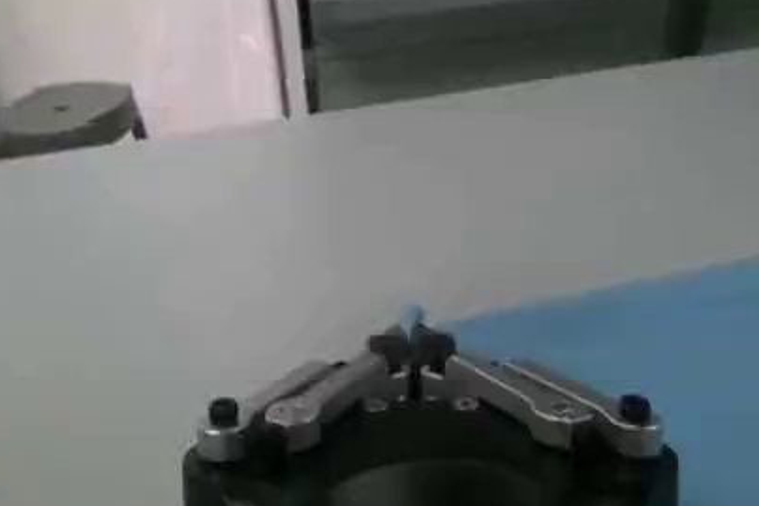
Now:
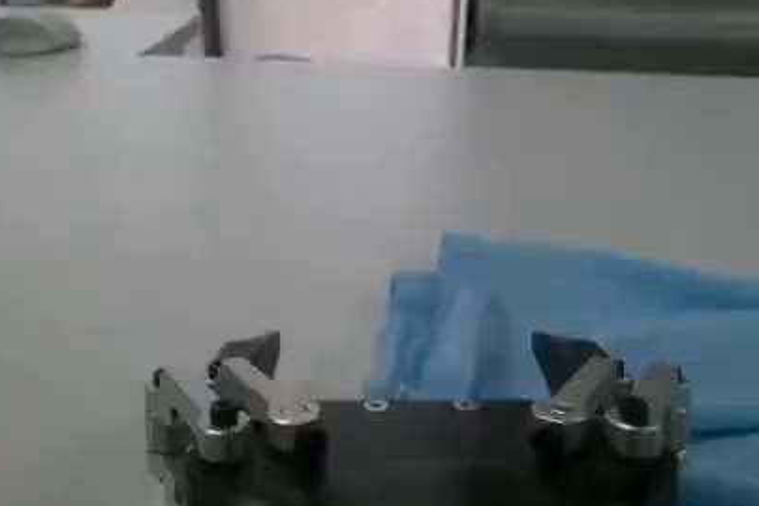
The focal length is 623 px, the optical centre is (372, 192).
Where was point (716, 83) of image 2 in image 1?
[672, 75]
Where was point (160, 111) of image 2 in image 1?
out of view
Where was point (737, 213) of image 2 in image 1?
out of view
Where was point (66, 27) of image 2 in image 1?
out of view
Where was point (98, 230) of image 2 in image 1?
out of view
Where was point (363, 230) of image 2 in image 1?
out of view
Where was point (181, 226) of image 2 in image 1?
out of view
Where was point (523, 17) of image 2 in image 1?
out of view
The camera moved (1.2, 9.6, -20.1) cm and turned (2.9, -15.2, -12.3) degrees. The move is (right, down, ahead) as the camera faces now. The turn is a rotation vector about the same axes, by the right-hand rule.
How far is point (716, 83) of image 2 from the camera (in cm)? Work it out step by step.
Match in image 1: (672, 75)
Lens distortion: small
Without the rotation = (672, 75) rotated by (-2.9, 15.2, 12.3) degrees = (928, 187)
Parallax in x = 928 - 716 = 212 px
Pixels from centre = 928 - 372 = 556 px
Depth = (focal length × move right - pixels from centre × move ahead) / parallax = (623 × 1.2 - 556 × (-20.1)) / 212 = (747.6 - (-11175.6)) / 212 = 11923.2 / 212 = 56.2 cm
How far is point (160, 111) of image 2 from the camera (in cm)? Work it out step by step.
Match in image 1: out of view, so can't triangulate
Depth ≈ 50.1 cm
